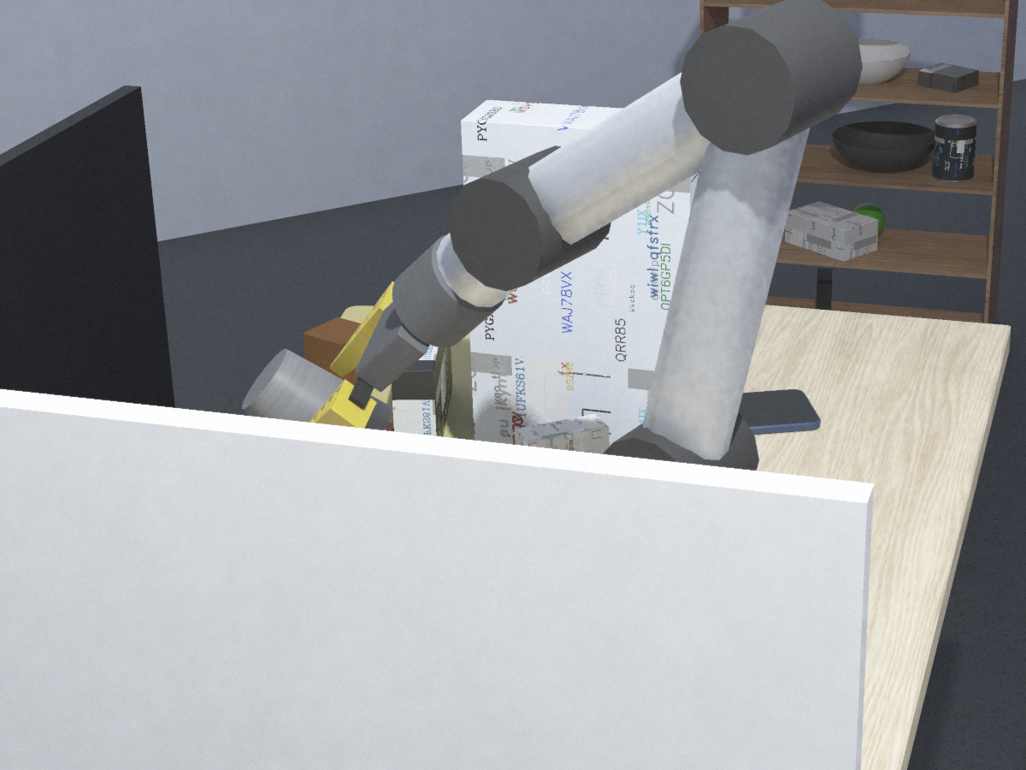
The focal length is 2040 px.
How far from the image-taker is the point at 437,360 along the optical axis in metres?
1.743

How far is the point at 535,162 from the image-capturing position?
1.334 metres

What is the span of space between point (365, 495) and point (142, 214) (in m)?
1.293

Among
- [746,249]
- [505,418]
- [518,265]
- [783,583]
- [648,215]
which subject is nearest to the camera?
[783,583]

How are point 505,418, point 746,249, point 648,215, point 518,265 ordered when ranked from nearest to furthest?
point 746,249
point 518,265
point 648,215
point 505,418

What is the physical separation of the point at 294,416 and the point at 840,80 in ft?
1.696

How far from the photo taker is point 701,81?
3.912 ft

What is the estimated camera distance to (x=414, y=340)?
1423mm

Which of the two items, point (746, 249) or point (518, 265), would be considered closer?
point (746, 249)

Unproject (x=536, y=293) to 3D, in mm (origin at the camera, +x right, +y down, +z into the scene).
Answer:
(19, -72, 1617)

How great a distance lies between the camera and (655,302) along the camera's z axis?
1.586m

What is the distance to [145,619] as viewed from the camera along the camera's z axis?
1073 millimetres

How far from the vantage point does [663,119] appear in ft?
4.052

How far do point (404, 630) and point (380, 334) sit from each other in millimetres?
469

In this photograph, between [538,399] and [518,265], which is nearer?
[518,265]

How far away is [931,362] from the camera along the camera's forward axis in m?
1.913

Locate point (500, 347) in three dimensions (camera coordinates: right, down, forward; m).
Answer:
(-0.010, -0.030, 1.647)

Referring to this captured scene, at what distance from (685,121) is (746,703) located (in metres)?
0.396

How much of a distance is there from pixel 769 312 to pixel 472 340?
48.5cm

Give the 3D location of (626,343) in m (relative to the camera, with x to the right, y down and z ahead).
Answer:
(0.089, -0.033, 1.608)

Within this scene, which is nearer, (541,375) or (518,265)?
(518,265)

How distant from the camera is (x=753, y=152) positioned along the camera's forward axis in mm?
1188

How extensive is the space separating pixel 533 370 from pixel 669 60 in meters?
3.469
